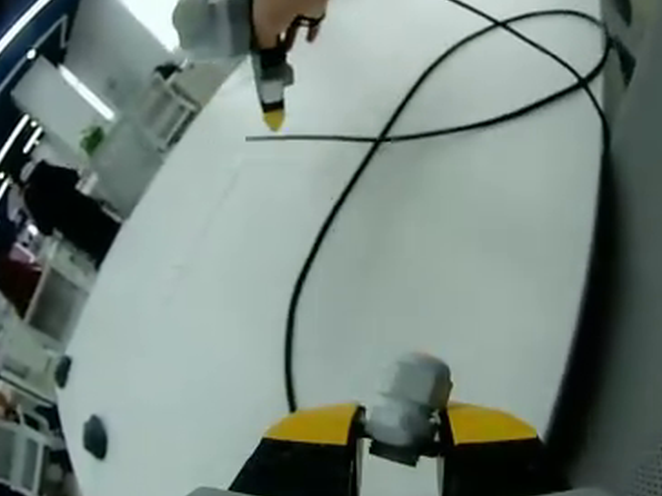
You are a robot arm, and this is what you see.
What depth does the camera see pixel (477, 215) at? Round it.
30 cm.

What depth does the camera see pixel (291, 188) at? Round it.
51 cm.

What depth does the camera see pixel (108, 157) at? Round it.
144 cm.

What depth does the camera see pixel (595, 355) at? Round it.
19 cm.

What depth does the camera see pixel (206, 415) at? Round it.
39 cm.

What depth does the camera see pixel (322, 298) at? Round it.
37 cm.

